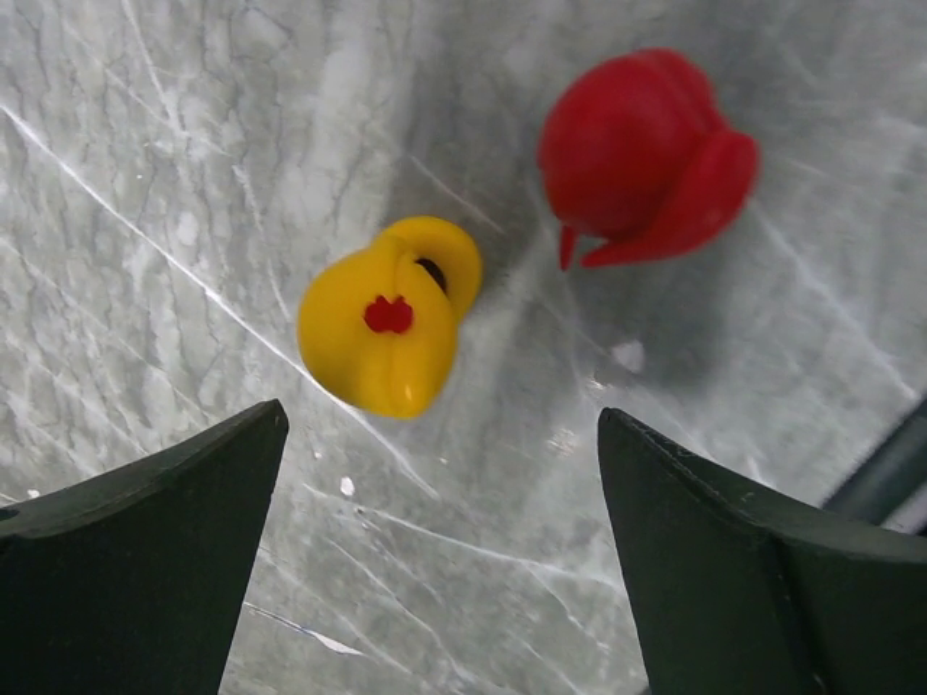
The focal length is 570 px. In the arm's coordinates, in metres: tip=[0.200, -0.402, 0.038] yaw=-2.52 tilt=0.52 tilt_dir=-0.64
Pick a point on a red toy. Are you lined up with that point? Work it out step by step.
Red toy: pixel (648, 173)
Going straight down, the gripper lands at: (457, 378)
Offset right in the image ≈ 0.042 m
Offset up in the image ≈ 0.065 m
Image right, in the arm's axes = (cos(yaw), sin(yaw)) = (cos(-2.52), sin(-2.52)) = (-0.813, -0.582)
Image up, in the arm's axes = (-sin(yaw), cos(yaw)) = (0.582, -0.813)
Move = offset right * image right + offset up * image up = 0.042 * (-0.813, -0.582) + 0.065 * (0.582, -0.813) = (0.004, -0.077) m
Goal = tip + move = (0.200, -0.402) + (0.004, -0.077) = (0.204, -0.479) m
Distance to move = sqrt(0.004^2 + (-0.077)^2) = 0.077 m
Lined up (within 0.02 m)? 0.077 >= 0.02, so no
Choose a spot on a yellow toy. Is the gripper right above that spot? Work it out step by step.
Yellow toy: pixel (381, 312)
Going straight down, the gripper lands at: (457, 378)
Offset right in the image ≈ -0.004 m
Offset up in the image ≈ 0.040 m
Image right, in the arm's axes = (cos(yaw), sin(yaw)) = (cos(-2.52), sin(-2.52)) = (-0.813, -0.582)
Image up, in the arm's axes = (-sin(yaw), cos(yaw)) = (0.582, -0.813)
Move = offset right * image right + offset up * image up = -0.004 * (-0.813, -0.582) + 0.040 * (0.582, -0.813) = (0.027, -0.030) m
Goal = tip + move = (0.200, -0.402) + (0.027, -0.030) = (0.227, -0.432) m
Distance to move = sqrt(0.027^2 + (-0.030)^2) = 0.040 m
Lined up (within 0.02 m)? 0.040 >= 0.02, so no
